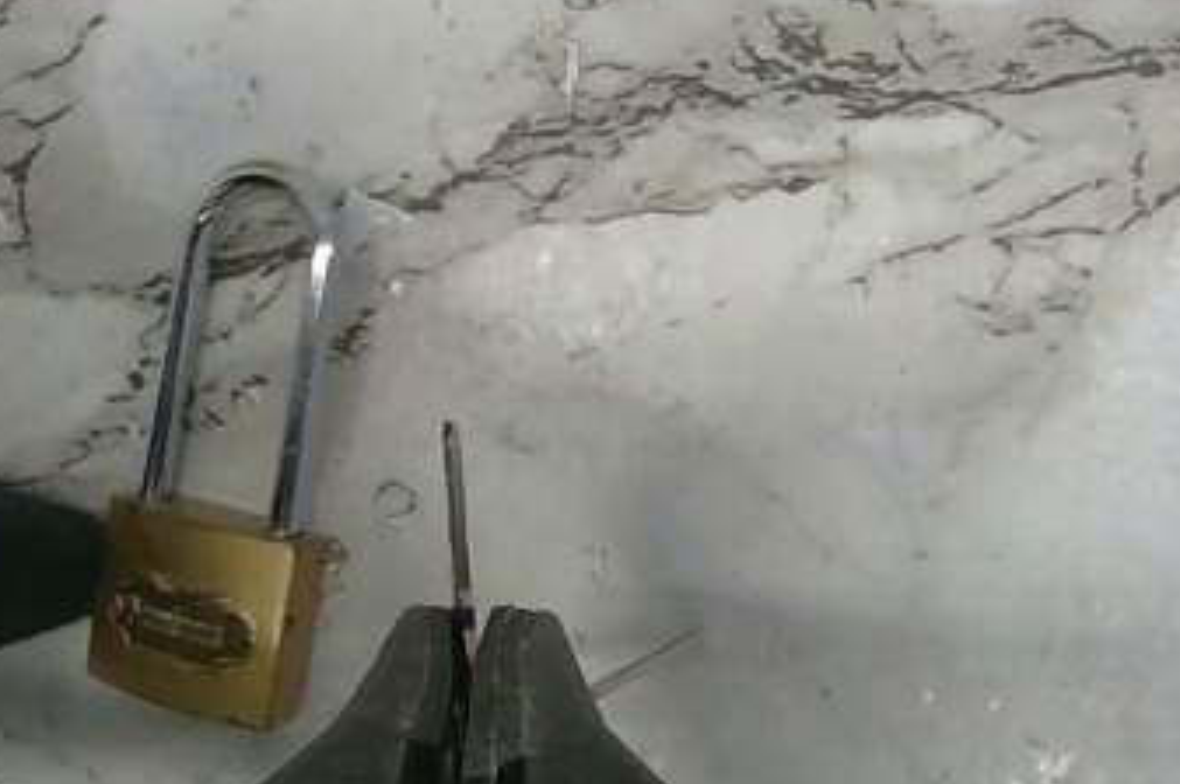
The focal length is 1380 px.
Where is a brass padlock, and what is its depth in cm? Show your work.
Location: (204, 614)
Edges: (190, 711), (270, 174)
Apparent span = sqrt((270 - 190)^2 + (711 - 174)^2) = 543 px
Actual span ≈ 7.3 cm
Distance = focal length * actual span / apparent span = 1380 * 7.3 / 543 = 18.6 cm
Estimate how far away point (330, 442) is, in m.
0.187
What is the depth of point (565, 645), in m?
0.129
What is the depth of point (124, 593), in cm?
18.5
